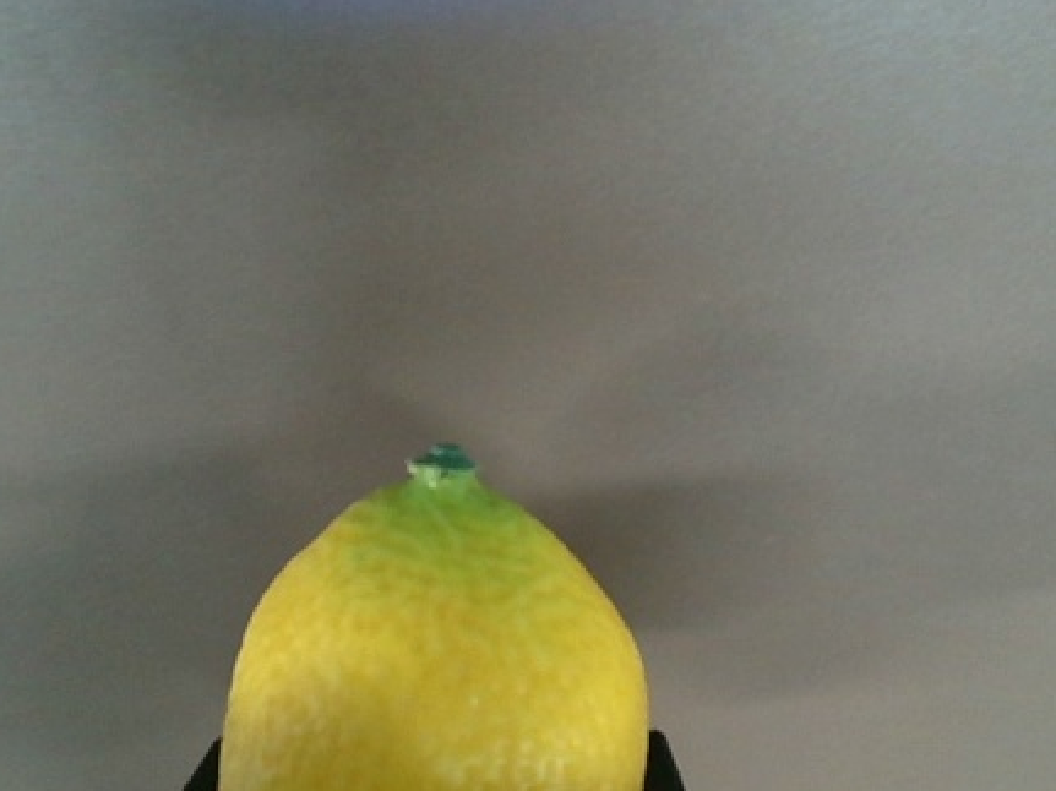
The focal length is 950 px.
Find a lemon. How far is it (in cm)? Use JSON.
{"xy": [439, 708], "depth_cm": 12.0}
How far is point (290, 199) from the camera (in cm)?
17.4
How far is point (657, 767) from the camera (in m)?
0.141
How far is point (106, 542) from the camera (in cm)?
21.4
